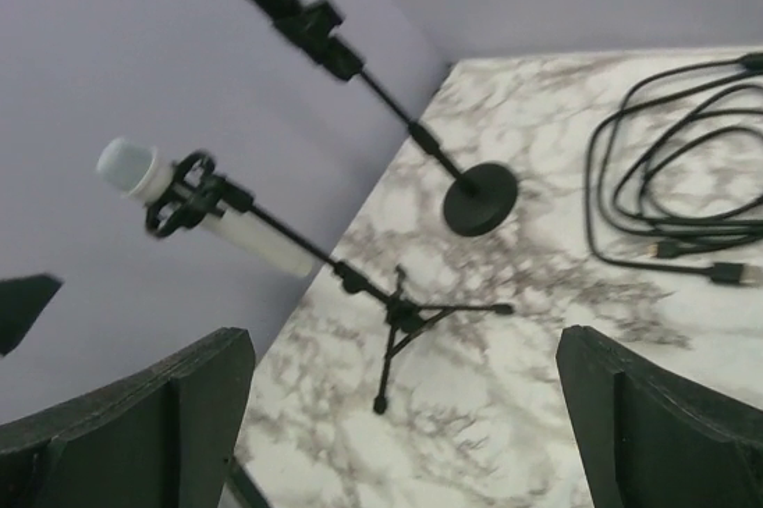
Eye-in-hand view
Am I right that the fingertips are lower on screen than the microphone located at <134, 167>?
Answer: Yes.
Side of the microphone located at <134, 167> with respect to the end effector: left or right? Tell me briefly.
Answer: The microphone located at <134, 167>? left.
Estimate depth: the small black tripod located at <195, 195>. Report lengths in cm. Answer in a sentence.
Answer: Its depth is about 46.4 cm.
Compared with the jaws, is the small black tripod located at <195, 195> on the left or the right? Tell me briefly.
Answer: The small black tripod located at <195, 195>? left.
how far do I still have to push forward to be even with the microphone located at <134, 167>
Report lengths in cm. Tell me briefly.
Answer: About 28.7 cm.
